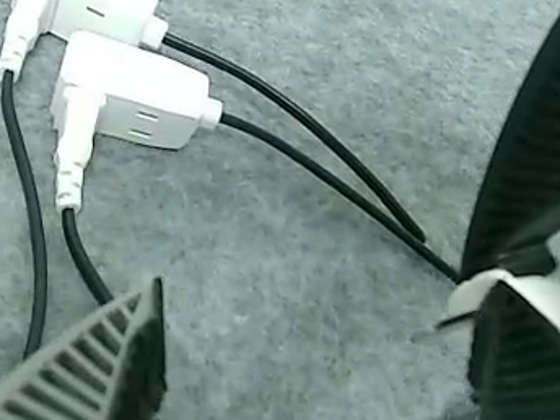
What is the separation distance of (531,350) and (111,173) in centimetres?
17.6

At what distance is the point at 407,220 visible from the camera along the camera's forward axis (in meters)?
0.298

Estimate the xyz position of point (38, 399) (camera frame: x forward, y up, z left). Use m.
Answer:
(0.094, -0.024, 0.031)

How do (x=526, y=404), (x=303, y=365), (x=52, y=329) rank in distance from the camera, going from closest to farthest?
1. (x=526, y=404)
2. (x=52, y=329)
3. (x=303, y=365)

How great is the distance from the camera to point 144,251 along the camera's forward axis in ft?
0.783

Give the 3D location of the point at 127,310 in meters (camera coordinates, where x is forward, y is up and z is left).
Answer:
(0.114, -0.016, 0.024)

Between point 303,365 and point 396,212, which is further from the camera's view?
point 396,212

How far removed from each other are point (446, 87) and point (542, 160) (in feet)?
0.879

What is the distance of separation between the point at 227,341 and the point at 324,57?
17.2 centimetres

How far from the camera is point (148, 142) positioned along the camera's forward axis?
0.265 m

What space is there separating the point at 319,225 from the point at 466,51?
190 millimetres

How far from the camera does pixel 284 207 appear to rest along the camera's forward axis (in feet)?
0.913

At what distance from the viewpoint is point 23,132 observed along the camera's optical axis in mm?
247

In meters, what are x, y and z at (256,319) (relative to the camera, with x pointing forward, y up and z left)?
(0.241, -0.036, 0.008)

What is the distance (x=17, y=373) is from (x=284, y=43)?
27.2cm

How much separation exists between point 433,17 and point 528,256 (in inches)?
12.58

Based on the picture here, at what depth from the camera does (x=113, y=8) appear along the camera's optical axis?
0.270 m

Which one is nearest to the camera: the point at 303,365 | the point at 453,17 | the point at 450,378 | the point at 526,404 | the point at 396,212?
the point at 526,404

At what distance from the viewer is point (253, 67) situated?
0.325 metres

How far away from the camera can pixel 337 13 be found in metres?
0.385

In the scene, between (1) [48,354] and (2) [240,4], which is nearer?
(1) [48,354]

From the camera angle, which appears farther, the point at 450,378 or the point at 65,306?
the point at 450,378

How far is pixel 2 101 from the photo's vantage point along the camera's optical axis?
0.244 meters
